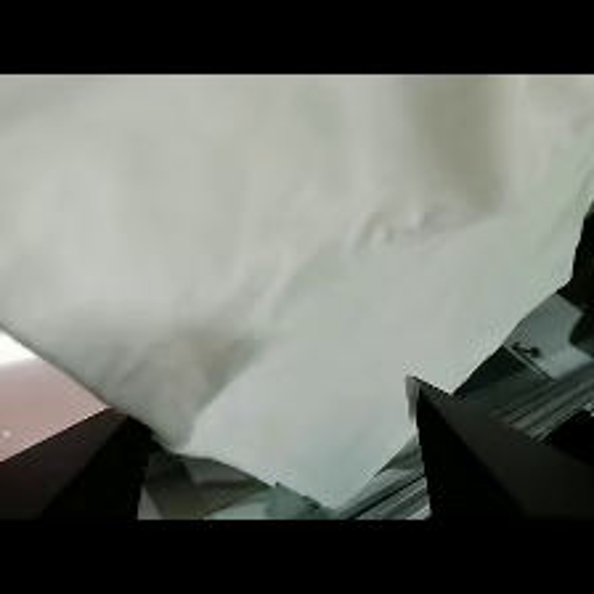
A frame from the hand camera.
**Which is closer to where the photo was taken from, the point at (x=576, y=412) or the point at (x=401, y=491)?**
point at (x=401, y=491)

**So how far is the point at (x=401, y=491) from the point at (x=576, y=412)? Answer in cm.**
30.3

